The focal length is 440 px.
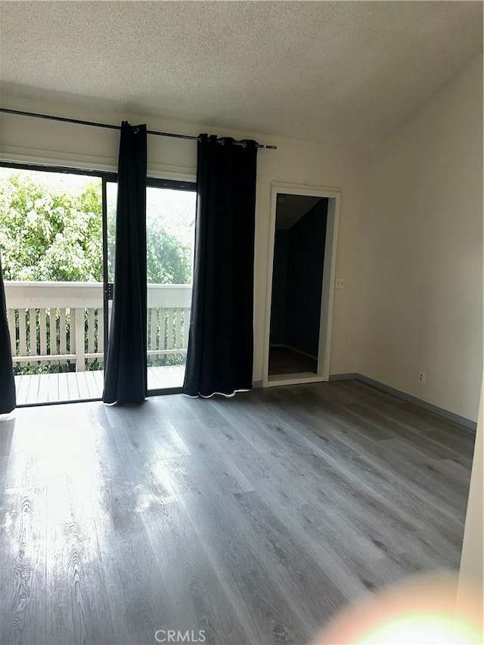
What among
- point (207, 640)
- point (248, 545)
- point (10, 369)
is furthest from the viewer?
point (10, 369)

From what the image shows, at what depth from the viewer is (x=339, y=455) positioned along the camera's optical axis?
3037mm

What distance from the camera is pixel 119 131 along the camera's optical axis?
3688 mm

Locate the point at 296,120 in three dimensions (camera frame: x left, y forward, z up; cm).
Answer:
(-50, 407, 187)

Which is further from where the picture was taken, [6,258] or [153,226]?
[6,258]

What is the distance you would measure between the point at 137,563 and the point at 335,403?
8.64 feet

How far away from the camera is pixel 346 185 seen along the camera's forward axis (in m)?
4.68

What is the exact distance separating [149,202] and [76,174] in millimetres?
632

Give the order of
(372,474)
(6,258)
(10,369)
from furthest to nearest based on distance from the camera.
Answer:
(6,258), (10,369), (372,474)

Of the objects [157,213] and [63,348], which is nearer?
[157,213]

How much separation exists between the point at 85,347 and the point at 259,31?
360 cm

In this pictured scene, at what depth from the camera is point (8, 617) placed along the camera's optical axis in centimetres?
160

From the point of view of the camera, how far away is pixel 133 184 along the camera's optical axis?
3650 mm

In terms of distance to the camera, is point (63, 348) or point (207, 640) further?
point (63, 348)

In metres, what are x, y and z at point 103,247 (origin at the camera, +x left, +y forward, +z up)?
(1.21, 3.82, 0.65)

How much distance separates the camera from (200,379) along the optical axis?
4129 mm

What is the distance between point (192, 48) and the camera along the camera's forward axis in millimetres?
3039

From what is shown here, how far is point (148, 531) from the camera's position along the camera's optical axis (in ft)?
6.93

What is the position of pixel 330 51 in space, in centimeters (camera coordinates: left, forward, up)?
(-65, 321, 198)

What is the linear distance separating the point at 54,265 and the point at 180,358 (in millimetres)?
2307

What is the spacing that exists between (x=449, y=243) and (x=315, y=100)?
5.56ft

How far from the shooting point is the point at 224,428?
11.3 feet

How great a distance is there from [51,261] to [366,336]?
12.8ft
